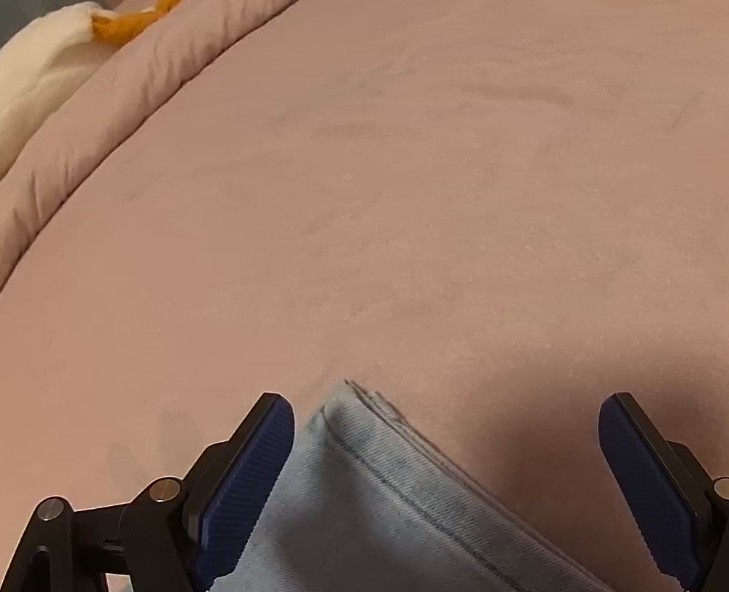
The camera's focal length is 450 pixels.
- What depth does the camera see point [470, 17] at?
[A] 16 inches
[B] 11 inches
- [B]
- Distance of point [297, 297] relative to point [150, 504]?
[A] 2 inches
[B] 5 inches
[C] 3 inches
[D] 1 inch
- [B]
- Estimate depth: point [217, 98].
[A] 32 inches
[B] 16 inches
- [B]
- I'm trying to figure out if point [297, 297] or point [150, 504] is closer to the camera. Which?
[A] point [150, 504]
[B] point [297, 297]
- [A]
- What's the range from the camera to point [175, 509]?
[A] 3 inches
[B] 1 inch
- [A]
